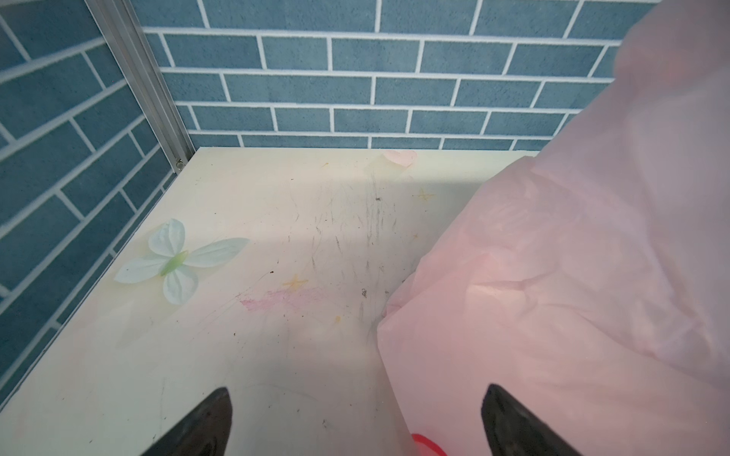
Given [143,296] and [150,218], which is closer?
[143,296]

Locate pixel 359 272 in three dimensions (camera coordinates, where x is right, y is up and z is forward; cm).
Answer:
(0.3, -2.4, 25.3)

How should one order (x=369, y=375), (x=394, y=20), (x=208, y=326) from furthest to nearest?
(x=394, y=20) > (x=208, y=326) > (x=369, y=375)

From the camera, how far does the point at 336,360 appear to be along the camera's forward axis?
0.198 metres

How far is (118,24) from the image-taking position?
0.302m

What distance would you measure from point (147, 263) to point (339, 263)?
0.192 m

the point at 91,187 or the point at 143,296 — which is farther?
the point at 91,187

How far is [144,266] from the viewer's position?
0.253m

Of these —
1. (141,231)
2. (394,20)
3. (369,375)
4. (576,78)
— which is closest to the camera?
(369,375)

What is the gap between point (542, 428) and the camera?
0.223 ft

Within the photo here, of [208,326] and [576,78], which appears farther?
[576,78]

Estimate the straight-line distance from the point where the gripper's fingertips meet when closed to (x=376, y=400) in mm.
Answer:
101

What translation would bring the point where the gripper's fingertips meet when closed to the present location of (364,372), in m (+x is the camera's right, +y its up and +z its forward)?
(0.007, -0.037, 0.098)

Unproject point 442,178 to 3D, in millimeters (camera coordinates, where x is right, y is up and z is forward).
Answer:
(123, 90, 362)

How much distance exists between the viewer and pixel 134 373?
0.621ft

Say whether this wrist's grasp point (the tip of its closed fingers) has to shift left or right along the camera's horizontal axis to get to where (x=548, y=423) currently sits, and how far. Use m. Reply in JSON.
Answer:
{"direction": "right", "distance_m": 0.126}

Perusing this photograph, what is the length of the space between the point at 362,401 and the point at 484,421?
10.9 cm

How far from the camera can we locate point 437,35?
33.7 cm

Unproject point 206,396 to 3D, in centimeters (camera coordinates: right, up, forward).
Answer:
(-10.5, -9.8, 17.9)

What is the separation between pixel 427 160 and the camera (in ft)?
1.276

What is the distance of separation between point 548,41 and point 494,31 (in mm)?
77

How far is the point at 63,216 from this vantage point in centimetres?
26.2

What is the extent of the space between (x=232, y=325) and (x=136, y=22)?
1.253 feet

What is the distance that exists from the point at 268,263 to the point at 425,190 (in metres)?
0.219

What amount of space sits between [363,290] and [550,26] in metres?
0.405

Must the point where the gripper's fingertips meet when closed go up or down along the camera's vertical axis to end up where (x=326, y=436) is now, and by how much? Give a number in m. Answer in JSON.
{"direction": "down", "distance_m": 0.064}

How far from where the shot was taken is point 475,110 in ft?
1.319
